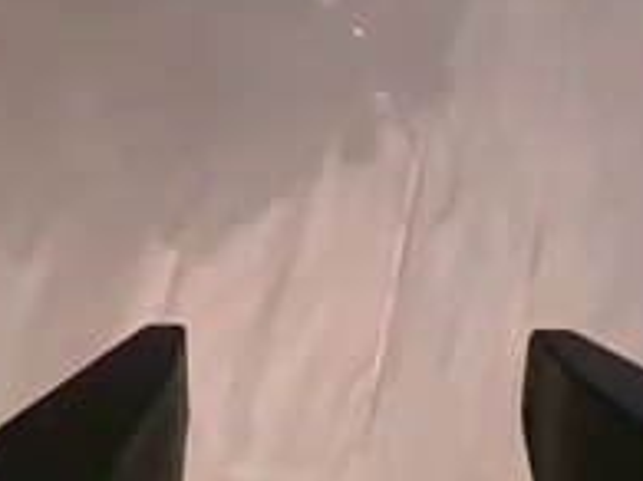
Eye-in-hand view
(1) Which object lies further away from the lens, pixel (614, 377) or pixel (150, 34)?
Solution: pixel (150, 34)
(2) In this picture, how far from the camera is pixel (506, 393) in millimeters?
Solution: 230
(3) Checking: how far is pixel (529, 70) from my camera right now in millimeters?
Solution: 266
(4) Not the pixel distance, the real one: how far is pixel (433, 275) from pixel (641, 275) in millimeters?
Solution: 45
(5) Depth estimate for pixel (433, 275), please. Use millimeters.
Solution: 243
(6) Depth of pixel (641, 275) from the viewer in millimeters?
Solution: 240
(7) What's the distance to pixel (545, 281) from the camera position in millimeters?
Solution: 241
